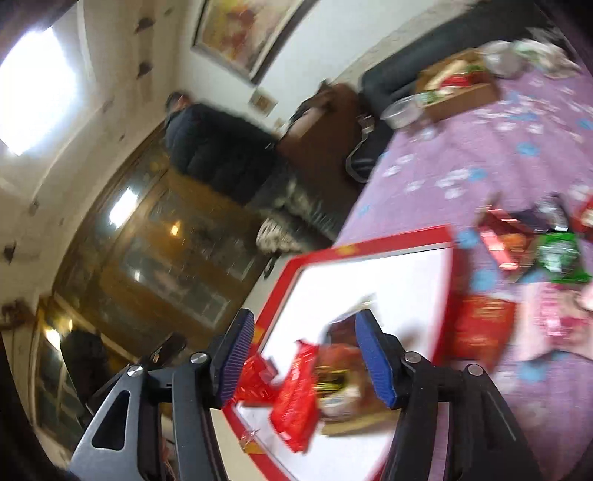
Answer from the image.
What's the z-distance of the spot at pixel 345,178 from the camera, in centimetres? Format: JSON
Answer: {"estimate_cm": 136.2}
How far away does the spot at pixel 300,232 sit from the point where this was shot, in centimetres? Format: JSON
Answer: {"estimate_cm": 137.2}
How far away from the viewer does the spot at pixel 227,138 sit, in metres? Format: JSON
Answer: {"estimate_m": 0.949}
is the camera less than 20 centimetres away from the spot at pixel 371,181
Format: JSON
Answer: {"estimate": false}
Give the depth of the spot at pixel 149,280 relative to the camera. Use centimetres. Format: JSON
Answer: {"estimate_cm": 244.2}
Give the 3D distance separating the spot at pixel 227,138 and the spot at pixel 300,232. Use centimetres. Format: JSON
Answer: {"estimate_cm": 69.0}
